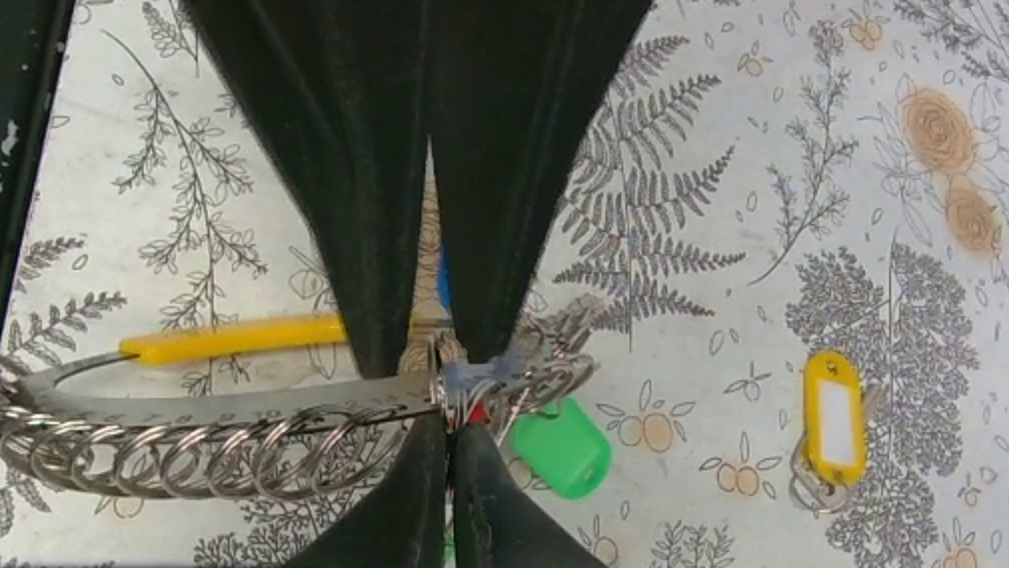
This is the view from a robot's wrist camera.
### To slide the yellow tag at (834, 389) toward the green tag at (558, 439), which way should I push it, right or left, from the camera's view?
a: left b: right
a: left

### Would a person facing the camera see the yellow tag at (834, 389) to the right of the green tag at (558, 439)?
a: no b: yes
a: no

